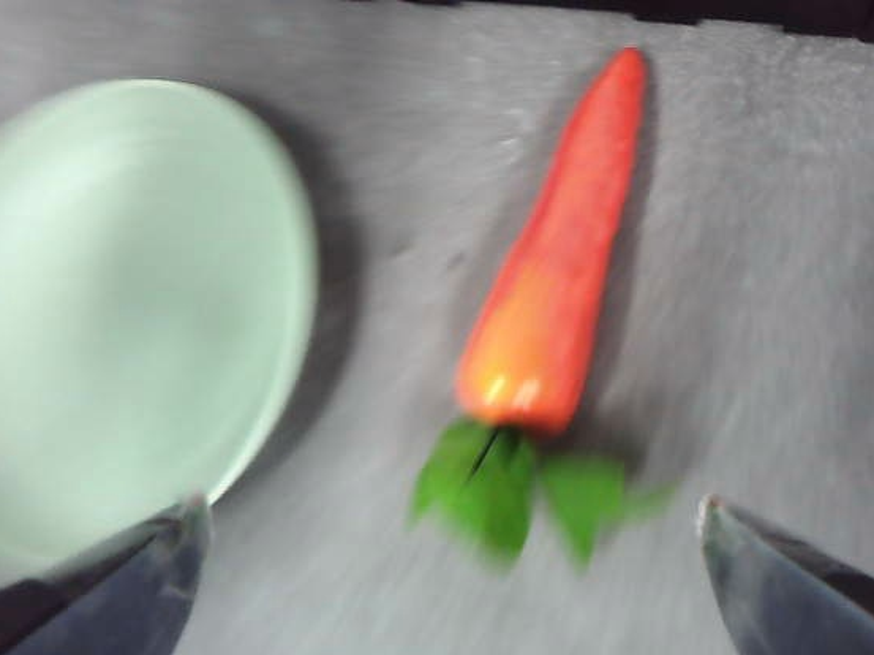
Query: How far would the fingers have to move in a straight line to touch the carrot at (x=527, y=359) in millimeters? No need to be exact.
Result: roughly 95 millimetres
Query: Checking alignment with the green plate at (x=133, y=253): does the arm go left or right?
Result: left
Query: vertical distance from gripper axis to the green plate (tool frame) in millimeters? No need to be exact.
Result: 10 millimetres up
